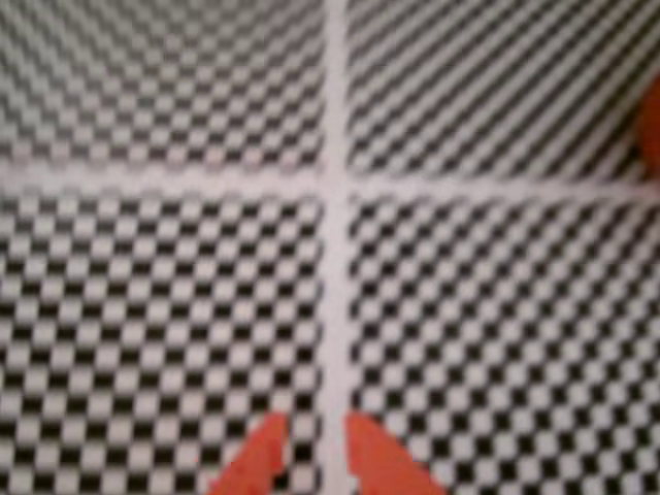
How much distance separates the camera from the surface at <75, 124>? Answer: It's roughly 12.3 centimetres from the lens.
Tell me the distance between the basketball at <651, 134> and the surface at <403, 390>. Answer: Just about 12.6 centimetres.
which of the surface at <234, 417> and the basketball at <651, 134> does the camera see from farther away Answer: The basketball at <651, 134> lies farther out.
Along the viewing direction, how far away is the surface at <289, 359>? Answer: Roughly 11.0 centimetres from the viewpoint.
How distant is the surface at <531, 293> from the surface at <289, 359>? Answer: It's about 8.4 centimetres.
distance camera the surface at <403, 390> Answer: Depth: 11.0 centimetres.
